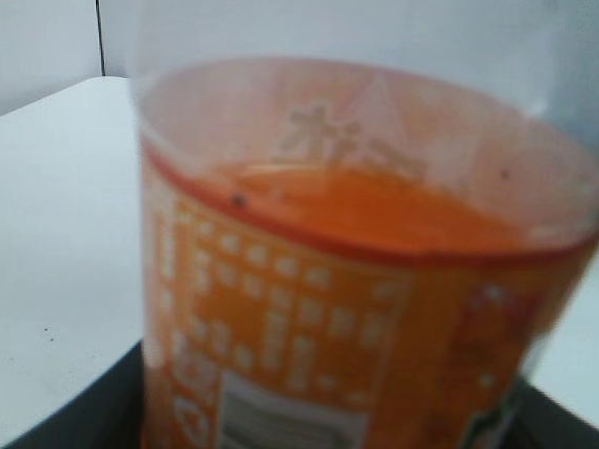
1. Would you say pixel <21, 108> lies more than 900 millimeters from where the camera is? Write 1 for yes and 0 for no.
0
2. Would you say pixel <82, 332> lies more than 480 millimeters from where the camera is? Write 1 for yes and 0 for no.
0
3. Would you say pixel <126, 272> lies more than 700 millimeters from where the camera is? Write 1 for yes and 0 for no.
0
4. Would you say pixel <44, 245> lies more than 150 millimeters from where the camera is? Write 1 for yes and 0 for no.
1
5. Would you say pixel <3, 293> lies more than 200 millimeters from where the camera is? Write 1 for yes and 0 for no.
1
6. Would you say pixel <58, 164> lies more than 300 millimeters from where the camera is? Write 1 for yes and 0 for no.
1
